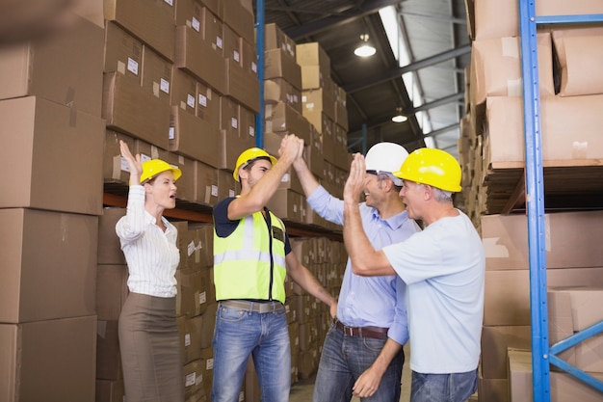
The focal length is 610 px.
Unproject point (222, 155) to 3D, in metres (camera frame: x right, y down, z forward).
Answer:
(-0.62, -0.35, 4.77)

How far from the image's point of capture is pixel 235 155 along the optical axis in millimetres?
4926

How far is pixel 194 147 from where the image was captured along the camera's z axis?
430 centimetres

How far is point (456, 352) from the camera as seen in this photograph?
89.4 inches

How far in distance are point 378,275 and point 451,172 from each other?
1.67 feet

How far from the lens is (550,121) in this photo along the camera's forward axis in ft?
9.62

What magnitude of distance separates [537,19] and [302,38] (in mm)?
7398

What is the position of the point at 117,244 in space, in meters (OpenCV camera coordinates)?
(-1.03, 0.24, 3.42)

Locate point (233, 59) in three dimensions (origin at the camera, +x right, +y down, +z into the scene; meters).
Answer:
(-0.58, -1.21, 5.20)

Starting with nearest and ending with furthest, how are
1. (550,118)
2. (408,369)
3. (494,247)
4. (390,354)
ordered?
(390,354)
(550,118)
(494,247)
(408,369)

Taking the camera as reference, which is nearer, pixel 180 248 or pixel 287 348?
pixel 287 348

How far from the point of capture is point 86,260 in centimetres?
307

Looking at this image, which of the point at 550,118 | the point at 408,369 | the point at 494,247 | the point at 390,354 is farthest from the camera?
the point at 408,369

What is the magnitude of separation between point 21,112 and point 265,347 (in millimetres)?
1620

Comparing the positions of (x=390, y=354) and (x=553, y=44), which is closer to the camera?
(x=390, y=354)

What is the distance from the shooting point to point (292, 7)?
9.02 meters

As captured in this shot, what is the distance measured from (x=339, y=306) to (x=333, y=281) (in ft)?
19.8

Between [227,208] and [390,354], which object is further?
[227,208]

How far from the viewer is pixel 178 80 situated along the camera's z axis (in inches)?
167

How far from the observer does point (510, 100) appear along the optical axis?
301 cm

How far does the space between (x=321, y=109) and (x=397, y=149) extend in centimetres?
498

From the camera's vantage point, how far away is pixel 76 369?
9.68 feet

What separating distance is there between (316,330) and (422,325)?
5.63 meters
